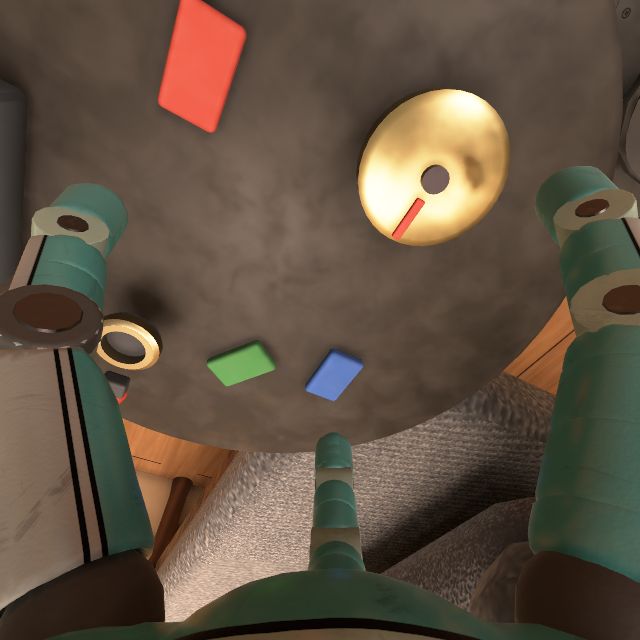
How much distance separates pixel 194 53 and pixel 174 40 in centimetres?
1.2

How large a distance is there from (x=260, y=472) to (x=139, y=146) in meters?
0.44

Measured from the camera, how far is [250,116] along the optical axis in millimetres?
240

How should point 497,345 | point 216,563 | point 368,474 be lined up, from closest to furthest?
point 497,345 < point 368,474 < point 216,563

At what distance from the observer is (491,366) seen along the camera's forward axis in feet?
1.22

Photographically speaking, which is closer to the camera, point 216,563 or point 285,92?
point 285,92

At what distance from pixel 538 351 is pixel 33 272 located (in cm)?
109.4

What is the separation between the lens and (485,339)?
351 mm

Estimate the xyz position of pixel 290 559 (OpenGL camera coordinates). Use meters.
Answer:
(-0.055, -0.446, -0.671)

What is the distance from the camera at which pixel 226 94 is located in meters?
0.23

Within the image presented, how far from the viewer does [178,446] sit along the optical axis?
4.002 feet

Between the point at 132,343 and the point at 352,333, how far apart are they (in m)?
0.20

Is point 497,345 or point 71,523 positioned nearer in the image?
point 71,523

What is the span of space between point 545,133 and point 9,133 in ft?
1.16

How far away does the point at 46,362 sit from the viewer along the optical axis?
0.06 meters

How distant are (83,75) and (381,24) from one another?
187mm

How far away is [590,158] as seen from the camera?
25.4cm

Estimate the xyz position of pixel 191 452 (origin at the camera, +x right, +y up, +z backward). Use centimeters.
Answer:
(-44.2, -45.6, -123.9)

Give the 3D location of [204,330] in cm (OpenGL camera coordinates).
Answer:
(-11.1, -1.0, -34.7)

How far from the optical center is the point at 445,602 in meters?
0.03

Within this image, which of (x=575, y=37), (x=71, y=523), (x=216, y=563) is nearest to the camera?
(x=71, y=523)

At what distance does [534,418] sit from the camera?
0.47 m
